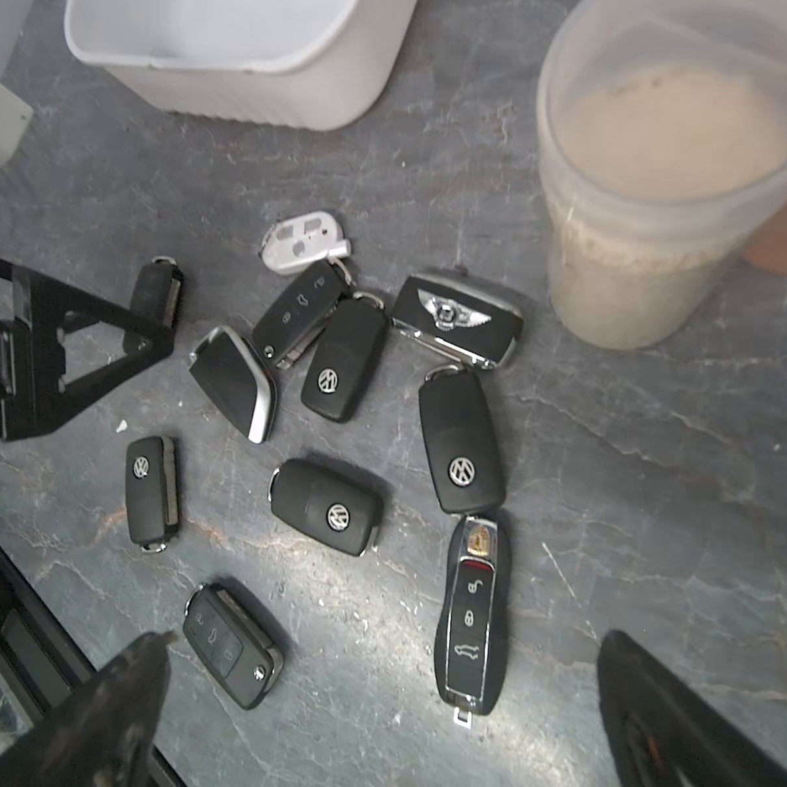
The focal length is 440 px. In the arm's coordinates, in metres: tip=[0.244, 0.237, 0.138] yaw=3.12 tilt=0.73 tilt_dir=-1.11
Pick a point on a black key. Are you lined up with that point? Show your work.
Black key: at (355, 334)
Spot straight below the gripper: (484, 553)
Gap right in the image ≈ -0.066 m
Gap up in the image ≈ 0.104 m
Image right, in the arm's axes = (cos(yaw), sin(yaw)) = (cos(3.12), sin(3.12)) = (-1.000, 0.022)
Image up, in the arm's axes = (-sin(yaw), cos(yaw)) = (-0.022, -1.000)
Move = gap right × image right + gap up × image up = -0.066 × (-1.000, 0.022) + 0.104 × (-0.022, -1.000) = (0.064, -0.105) m
Goal = tip + move = (0.244, 0.237) + (0.064, -0.105) = (0.308, 0.132) m
Length of the move = √(0.064² + (-0.105)²) = 0.123 m
Lined up (within 0.02 m)? 0.123 ≥ 0.02, so no
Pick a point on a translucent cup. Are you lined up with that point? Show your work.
Translucent cup: at (696, 100)
Spot straight below the gripper: (484, 553)
Gap right in the image ≈ 0.075 m
Gap up in the image ≈ 0.125 m
Image right, in the arm's axes = (cos(yaw), sin(yaw)) = (cos(3.12), sin(3.12)) = (-1.000, 0.022)
Image up, in the arm's axes = (-sin(yaw), cos(yaw)) = (-0.022, -1.000)
Move = gap right × image right + gap up × image up = 0.075 × (-1.000, 0.022) + 0.125 × (-0.022, -1.000) = (-0.078, -0.123) m
Goal = tip + move = (0.244, 0.237) + (-0.078, -0.123) = (0.166, 0.114) m
Length of the move = √((-0.078)² + (-0.123)²) = 0.146 m
Lined up (within 0.02 m)? 0.146 ≥ 0.02, so no
